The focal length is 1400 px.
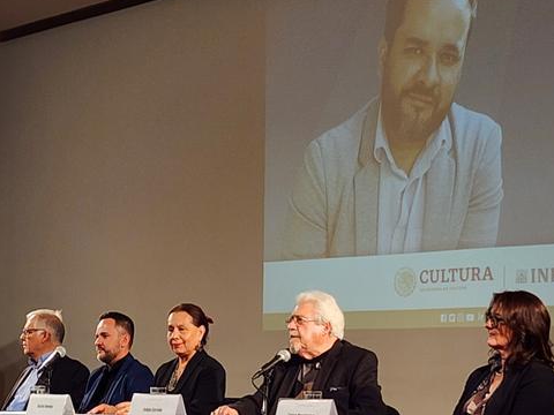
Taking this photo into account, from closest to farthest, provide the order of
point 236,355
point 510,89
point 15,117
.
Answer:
point 510,89 < point 236,355 < point 15,117

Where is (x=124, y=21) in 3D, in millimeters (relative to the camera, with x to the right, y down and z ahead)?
(-1004, -1221, 9247)

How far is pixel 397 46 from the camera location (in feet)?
24.5

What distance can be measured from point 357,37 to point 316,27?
0.34 m

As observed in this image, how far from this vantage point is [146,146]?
9032mm

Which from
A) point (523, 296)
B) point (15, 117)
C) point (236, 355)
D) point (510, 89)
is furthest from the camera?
point (15, 117)

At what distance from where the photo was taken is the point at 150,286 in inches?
351

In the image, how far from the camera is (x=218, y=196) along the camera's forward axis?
8.50m

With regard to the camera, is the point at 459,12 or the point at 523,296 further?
the point at 459,12

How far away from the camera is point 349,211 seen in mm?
7646

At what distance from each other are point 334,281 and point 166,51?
2.14 metres

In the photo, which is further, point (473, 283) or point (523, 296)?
point (473, 283)

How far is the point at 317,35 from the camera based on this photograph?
7.94 metres

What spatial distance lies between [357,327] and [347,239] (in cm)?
49

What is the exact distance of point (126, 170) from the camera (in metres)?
9.16

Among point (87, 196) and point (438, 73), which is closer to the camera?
point (438, 73)

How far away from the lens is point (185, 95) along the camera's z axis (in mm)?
8768

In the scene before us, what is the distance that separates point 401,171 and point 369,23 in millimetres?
847

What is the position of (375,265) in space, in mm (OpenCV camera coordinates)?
(525, 311, 7469)

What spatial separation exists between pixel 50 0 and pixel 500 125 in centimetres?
341

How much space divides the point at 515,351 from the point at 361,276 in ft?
10.2

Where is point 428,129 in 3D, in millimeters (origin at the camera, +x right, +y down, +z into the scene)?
(782, -400, 7282)

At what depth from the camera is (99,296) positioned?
9.27m
